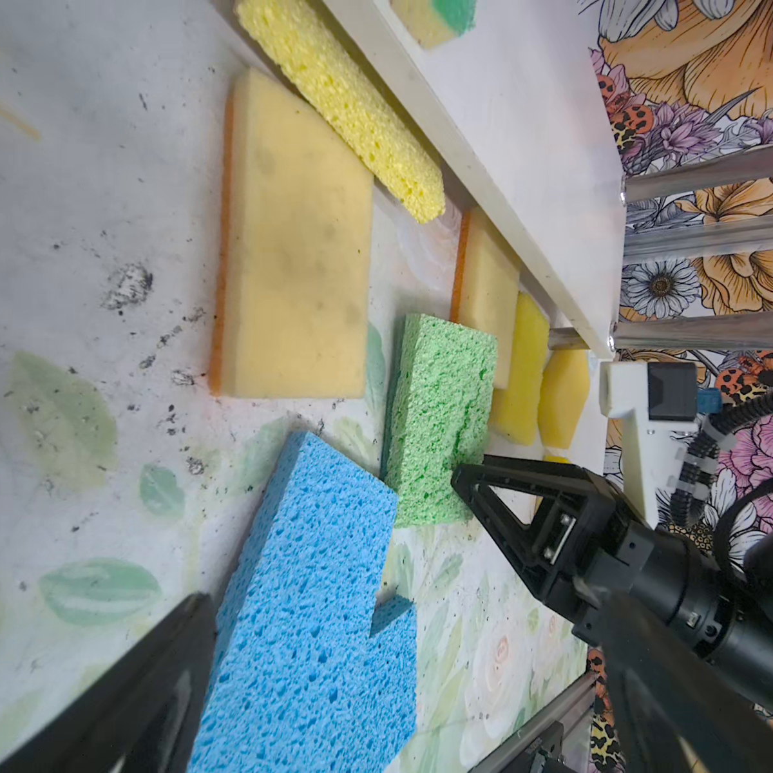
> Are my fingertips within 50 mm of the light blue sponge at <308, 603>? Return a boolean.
False
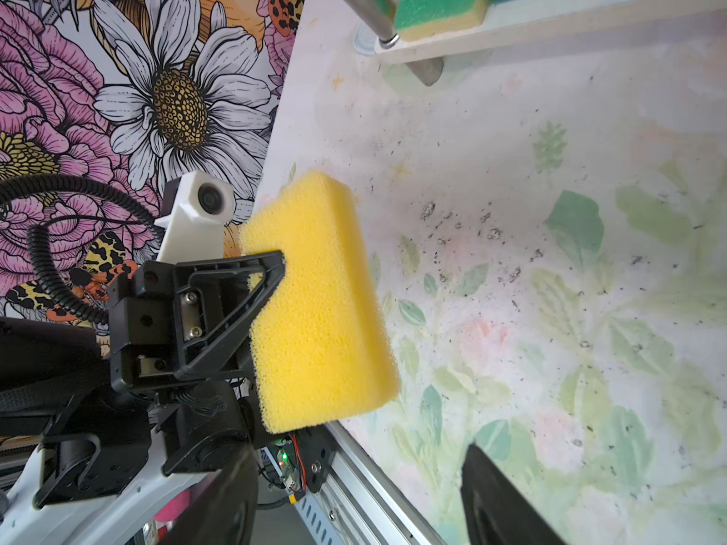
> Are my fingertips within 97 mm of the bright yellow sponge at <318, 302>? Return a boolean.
True
